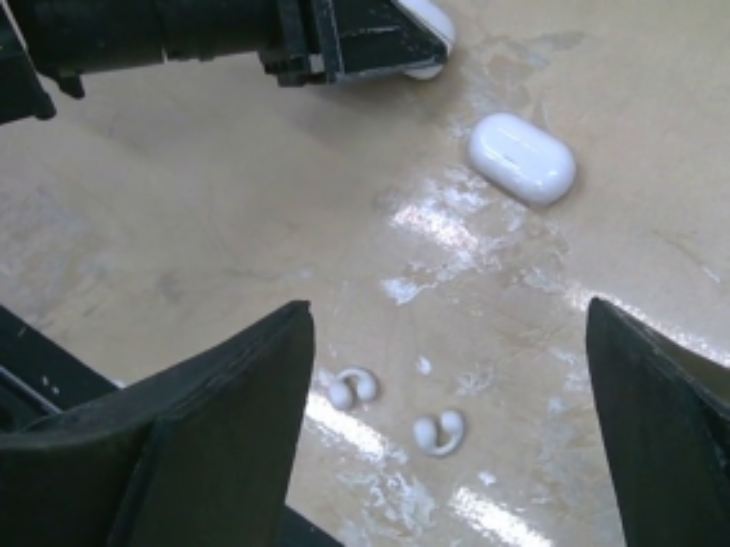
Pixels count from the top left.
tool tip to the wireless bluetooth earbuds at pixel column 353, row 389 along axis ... 74 mm.
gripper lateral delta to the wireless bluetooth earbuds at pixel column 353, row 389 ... Left 57 mm.
